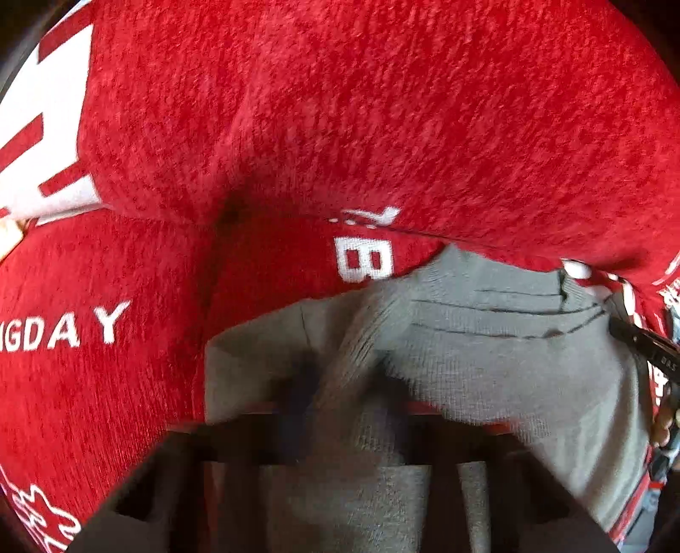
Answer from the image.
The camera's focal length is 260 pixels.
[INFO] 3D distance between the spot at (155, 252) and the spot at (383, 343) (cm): 16.3
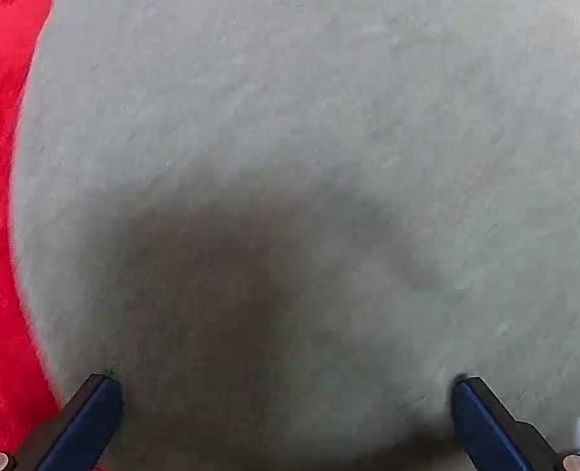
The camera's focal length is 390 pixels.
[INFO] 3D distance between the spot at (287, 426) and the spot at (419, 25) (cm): 14.4
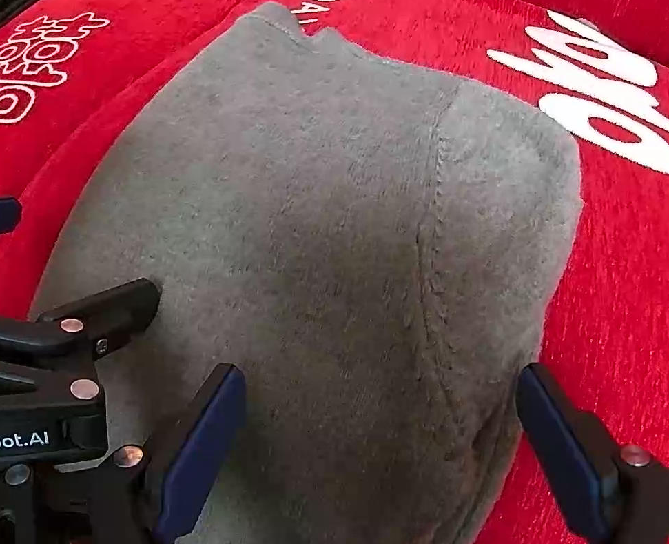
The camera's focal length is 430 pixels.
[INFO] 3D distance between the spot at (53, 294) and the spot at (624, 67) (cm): 46.2
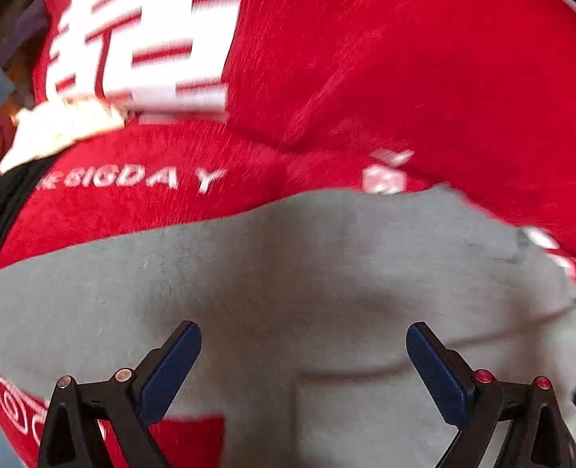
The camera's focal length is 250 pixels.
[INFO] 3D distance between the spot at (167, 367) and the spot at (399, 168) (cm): 24.6
